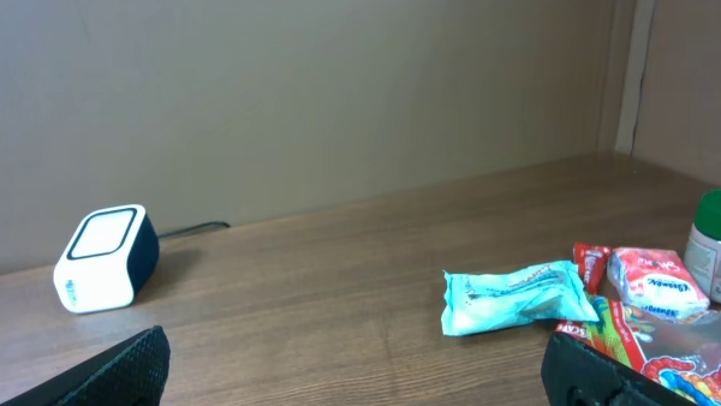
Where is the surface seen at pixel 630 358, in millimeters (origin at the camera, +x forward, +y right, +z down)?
(261, 182, 105)

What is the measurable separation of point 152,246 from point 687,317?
0.581 metres

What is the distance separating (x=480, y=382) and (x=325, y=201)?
0.400 metres

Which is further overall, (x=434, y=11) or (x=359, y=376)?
(x=434, y=11)

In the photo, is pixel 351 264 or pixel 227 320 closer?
pixel 227 320

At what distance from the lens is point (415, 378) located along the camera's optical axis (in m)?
0.309

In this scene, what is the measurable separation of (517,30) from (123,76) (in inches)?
22.14

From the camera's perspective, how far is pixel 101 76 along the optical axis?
20.21 inches

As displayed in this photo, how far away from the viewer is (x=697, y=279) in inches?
13.47

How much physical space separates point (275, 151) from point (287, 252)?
0.542ft

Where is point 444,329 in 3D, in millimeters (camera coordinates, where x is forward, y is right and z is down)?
(333, 71, 108)

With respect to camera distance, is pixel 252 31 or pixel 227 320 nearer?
pixel 227 320

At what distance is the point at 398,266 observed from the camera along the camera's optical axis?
456 millimetres

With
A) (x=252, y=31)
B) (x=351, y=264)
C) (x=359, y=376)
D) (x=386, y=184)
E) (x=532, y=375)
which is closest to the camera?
(x=532, y=375)

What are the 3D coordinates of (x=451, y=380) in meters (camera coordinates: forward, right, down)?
(0.303, 0.071, 0.138)

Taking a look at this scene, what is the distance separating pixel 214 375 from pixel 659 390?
35.5cm

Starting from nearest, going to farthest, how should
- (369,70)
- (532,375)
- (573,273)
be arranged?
(532,375)
(573,273)
(369,70)

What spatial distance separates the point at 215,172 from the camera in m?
0.592

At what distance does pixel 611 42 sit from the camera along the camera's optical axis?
24.02 inches

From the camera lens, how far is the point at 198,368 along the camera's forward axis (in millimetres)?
355

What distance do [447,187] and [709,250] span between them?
35.0 cm

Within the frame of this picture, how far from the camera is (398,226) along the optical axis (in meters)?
0.542

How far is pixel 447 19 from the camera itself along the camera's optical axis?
0.559 metres
